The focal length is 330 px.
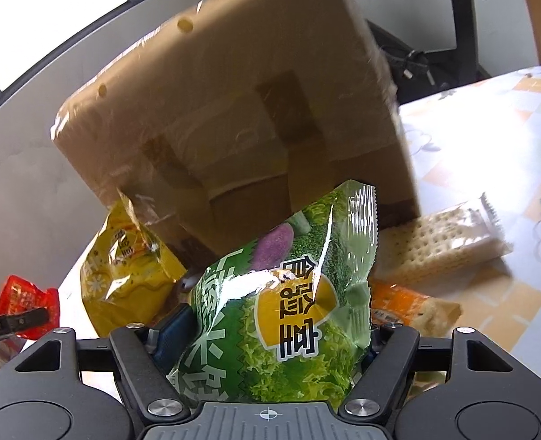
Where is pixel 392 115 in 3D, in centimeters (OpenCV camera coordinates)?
(7.9, -6.8, 20.0)

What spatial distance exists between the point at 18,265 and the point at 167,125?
119.8cm

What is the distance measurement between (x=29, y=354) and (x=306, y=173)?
182 millimetres

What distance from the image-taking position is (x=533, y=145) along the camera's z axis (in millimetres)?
251

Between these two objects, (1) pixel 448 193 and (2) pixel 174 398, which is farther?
(1) pixel 448 193

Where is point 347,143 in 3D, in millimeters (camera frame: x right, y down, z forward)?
(51, -51, 217)

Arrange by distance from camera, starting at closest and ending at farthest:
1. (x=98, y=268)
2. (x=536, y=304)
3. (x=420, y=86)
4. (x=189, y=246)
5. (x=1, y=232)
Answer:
(x=536, y=304) < (x=98, y=268) < (x=189, y=246) < (x=420, y=86) < (x=1, y=232)

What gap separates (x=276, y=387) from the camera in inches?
3.49

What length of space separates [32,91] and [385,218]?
1248 millimetres

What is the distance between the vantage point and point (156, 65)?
19.8 cm

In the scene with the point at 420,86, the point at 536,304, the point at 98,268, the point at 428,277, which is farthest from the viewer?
the point at 420,86

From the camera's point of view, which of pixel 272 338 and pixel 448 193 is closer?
pixel 272 338

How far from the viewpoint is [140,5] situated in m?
1.042

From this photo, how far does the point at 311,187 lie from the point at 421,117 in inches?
10.85

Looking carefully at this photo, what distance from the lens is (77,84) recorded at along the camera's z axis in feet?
3.300

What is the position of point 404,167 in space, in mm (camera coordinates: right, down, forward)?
(94, -37, 221)

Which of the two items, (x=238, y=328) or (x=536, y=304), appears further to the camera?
(x=536, y=304)

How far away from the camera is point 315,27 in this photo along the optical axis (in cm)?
17.0

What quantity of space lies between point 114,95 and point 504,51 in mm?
1191

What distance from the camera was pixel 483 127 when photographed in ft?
1.020

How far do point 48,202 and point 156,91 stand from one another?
110.7cm

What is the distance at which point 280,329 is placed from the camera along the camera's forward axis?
0.096 metres

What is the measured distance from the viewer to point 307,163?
8.49 inches
